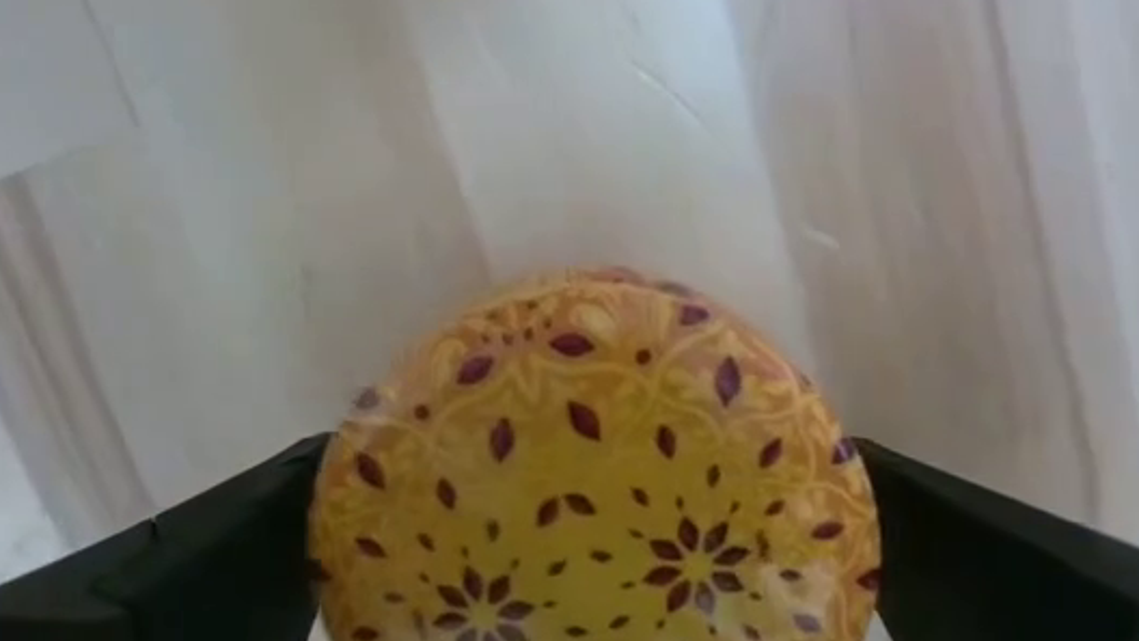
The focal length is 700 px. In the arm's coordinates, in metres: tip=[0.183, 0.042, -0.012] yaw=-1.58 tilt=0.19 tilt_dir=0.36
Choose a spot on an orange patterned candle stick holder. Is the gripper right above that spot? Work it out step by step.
Orange patterned candle stick holder: pixel (592, 519)
Spot straight below the gripper: (595, 465)
Offset right in the image ≈ -0.001 m
Offset up in the image ≈ 0.006 m (as if seen from straight overhead; perspective puts the point's pixel below the landing spot)
Image right, in the arm's axes = (cos(yaw), sin(yaw)) = (cos(-1.58), sin(-1.58)) = (-0.009, -1.000)
Image up, in the arm's axes = (-sin(yaw), cos(yaw)) = (1.000, -0.009)
Move = offset right × image right + offset up × image up = -0.001 × (-0.009, -1.000) + 0.006 × (1.000, -0.009) = (0.006, 0.001) m
Goal = tip + move = (0.183, 0.042) + (0.006, 0.001) = (0.189, 0.043) m
Length of the move = √(0.006² + 0.001²) = 0.006 m
Lined up (within 0.02 m)? 0.006 < 0.02, so yes
